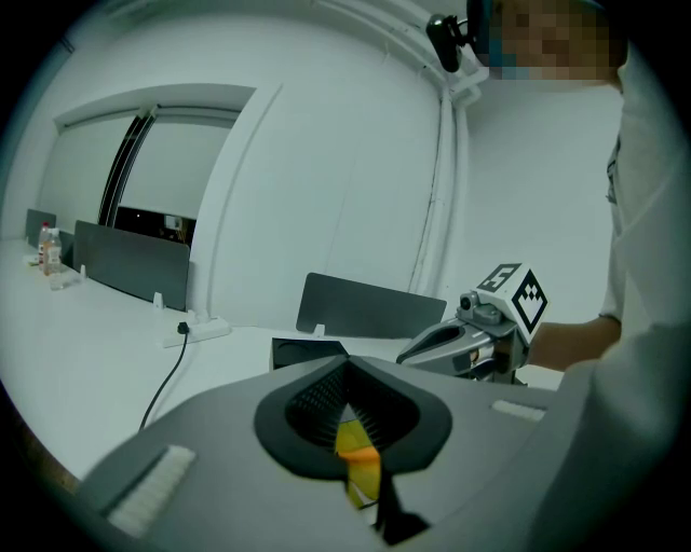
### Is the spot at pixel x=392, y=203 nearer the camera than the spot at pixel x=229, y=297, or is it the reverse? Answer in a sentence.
Of the spot at pixel x=392, y=203 and the spot at pixel x=229, y=297, nearest the camera position is the spot at pixel x=229, y=297.

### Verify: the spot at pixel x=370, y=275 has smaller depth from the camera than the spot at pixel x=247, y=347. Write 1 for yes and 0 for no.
0

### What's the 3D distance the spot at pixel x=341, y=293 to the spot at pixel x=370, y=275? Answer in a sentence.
Measured in 3D, the distance from the spot at pixel x=341, y=293 to the spot at pixel x=370, y=275 is 9.2 inches.

